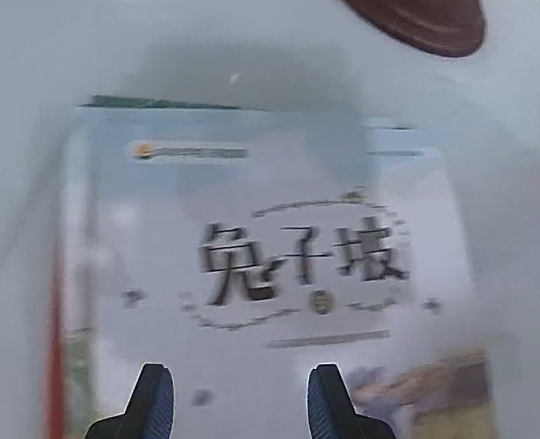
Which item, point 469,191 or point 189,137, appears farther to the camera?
point 469,191

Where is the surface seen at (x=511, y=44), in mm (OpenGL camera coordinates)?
(206, 150, -361)

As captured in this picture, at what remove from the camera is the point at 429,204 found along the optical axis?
225 mm

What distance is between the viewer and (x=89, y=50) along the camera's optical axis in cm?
24.1

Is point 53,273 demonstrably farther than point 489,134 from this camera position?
No

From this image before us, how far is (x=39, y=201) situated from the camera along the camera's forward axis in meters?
0.198

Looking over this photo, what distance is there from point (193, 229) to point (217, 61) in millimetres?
111

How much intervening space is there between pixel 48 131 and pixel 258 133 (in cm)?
10.0

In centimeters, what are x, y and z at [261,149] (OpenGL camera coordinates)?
(-0.4, 3.1, -21.7)

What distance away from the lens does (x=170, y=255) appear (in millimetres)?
187

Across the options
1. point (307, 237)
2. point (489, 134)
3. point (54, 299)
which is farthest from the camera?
point (489, 134)

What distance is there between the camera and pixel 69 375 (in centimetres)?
16.1

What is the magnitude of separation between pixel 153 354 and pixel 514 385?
182mm

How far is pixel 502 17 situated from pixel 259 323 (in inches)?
14.31

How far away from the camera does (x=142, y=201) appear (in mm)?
194

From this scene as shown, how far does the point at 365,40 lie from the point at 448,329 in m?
0.193

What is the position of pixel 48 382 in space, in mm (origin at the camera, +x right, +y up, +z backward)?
(-85, -62, -167)

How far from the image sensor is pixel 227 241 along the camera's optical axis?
0.195 m

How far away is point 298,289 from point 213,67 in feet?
0.438

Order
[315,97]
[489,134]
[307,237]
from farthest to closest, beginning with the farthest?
[489,134]
[315,97]
[307,237]

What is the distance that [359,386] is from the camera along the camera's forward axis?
7.20 inches

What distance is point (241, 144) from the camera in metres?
0.216
